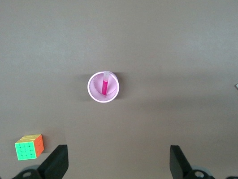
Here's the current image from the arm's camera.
Input: Estimate how far the marker at pixel (104, 84) sits to the left or right of the gripper tips.
(1) left: 2.6 inches (2) right: 2.6 inches
Output: (1) left: 2.6 inches
Input: I want to point straight at the marker at pixel (104, 84). In my camera view, up or down?
(1) up (2) down
Output: (1) up
Input: What advance is still needed to bring the fingertips level with the marker at pixel (104, 84)?
(1) 22.4 inches (2) 14.4 inches (3) 9.2 inches (4) 35.0 inches
Output: (2) 14.4 inches
